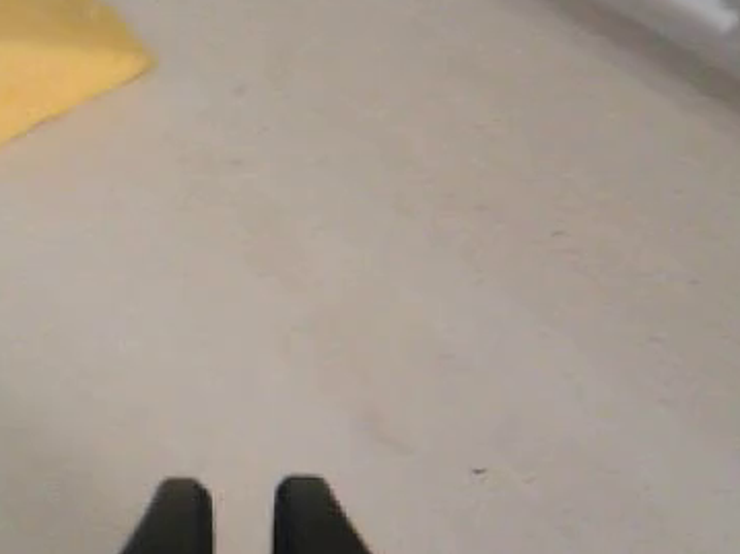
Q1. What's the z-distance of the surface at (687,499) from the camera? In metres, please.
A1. 0.261 m.

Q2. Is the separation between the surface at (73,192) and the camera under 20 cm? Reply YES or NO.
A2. NO.

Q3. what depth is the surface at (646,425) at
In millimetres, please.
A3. 271 mm.

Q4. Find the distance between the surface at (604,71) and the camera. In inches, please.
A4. 13.2 in.

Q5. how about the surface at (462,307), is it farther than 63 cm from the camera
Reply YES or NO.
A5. NO.

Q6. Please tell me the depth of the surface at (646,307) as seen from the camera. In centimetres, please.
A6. 29.0 cm.

